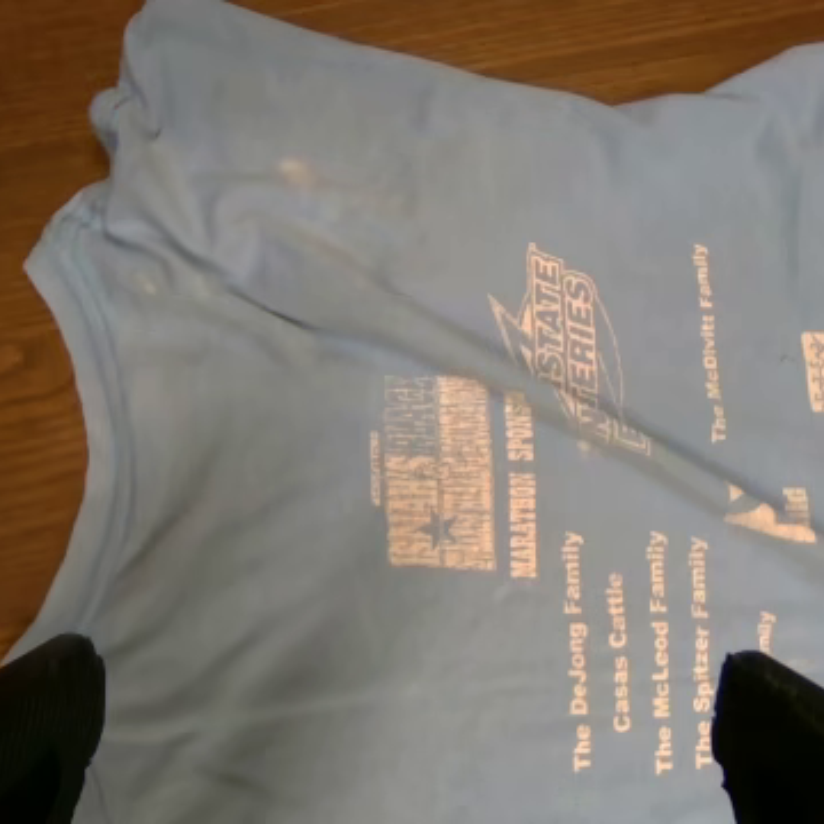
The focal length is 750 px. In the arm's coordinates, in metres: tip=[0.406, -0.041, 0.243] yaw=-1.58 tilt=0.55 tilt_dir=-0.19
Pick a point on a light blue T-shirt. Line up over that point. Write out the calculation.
Light blue T-shirt: pixel (598, 392)
Spot straight below the gripper: (352, 532)
Gap right in the image ≈ 0.117 m
Gap up in the image ≈ 0.067 m
Image right, in the arm's axes = (cos(yaw), sin(yaw)) = (cos(-1.58), sin(-1.58)) = (-0.009, -1.000)
Image up, in the arm's axes = (-sin(yaw), cos(yaw)) = (1.000, -0.009)
Move = gap right * image right + gap up * image up = 0.117 * (-0.009, -1.000) + 0.067 * (1.000, -0.009) = (0.066, -0.118) m
Goal = tip + move = (0.406, -0.041) + (0.066, -0.118) = (0.472, -0.159) m
Distance to move = sqrt(0.066^2 + (-0.118)^2) = 0.135 m
Lined up to begin with (within 0.02 m)? 0.135 >= 0.02, so no
